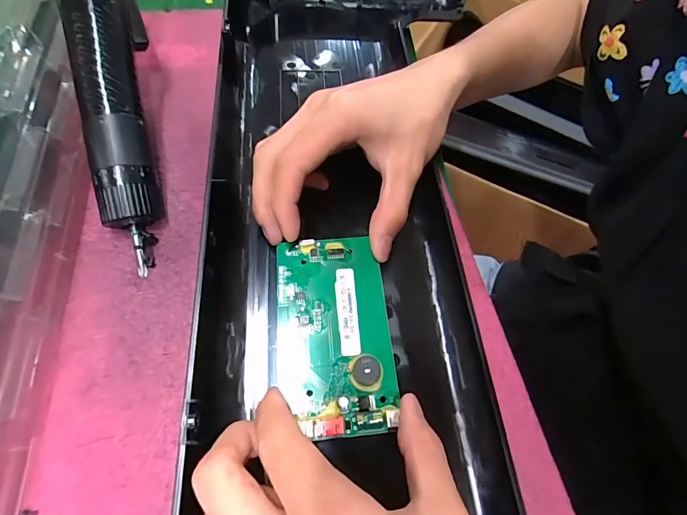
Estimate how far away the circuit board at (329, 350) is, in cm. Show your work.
Edges: (319, 239), (343, 436)
True span ≈ 10.7 cm
Span in the image = √((343 − 319)² + (436 − 239)²) = 198 px
Focal length ≈ 400 px
Distance from the camera = focal length × true span ÷ span in the image = 400 × 10.7 ÷ 198 = 21.6 cm
